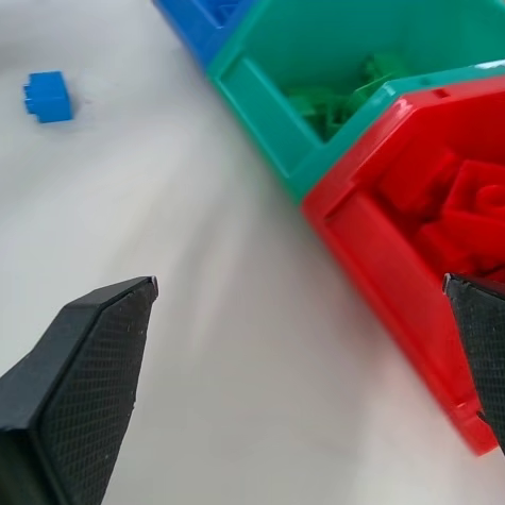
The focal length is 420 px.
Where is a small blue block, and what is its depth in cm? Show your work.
Position in the image: (47, 96)
Edge pixels: (44, 73), (50, 121)
Span in pixels = √((50 − 44)² + (121 − 73)²) = 48 px
Real span ≈ 3.0 cm
Distance from the camera = focal length × real span / span in pixels = 420 × 3.0 / 48 = 26.2 cm
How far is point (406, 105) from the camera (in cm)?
17.5
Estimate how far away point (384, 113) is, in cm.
18.0
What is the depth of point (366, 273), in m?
0.18
